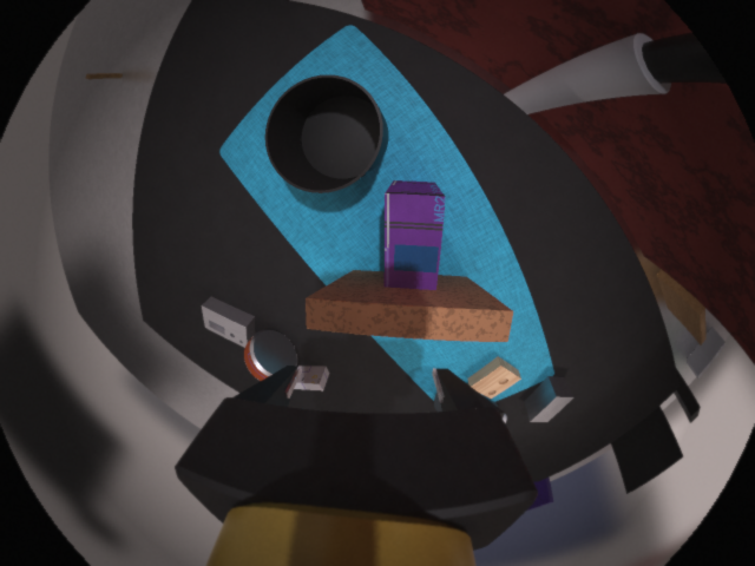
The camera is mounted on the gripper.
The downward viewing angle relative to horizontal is 59 degrees.
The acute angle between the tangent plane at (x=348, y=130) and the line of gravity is 90 degrees.
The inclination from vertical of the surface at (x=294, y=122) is 2 degrees.
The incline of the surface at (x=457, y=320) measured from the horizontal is 19 degrees.
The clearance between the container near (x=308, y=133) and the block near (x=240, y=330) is 10 inches.
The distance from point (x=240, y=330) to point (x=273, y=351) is 3 inches.
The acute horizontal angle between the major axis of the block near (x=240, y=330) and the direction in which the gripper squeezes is 19 degrees.
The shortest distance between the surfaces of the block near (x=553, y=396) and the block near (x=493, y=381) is 3 inches.
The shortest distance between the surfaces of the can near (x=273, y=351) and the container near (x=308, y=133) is 10 inches.
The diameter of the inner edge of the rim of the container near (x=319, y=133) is 4 inches.
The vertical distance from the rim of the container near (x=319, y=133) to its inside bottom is 3 inches.
